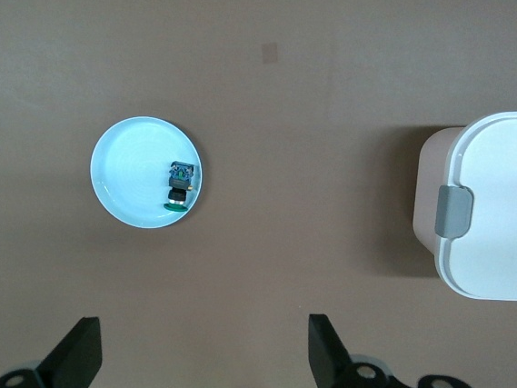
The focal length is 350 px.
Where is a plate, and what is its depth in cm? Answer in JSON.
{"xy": [134, 154], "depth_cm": 58.4}
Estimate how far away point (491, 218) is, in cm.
42.3
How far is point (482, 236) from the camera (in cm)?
42.8
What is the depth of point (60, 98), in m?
0.57
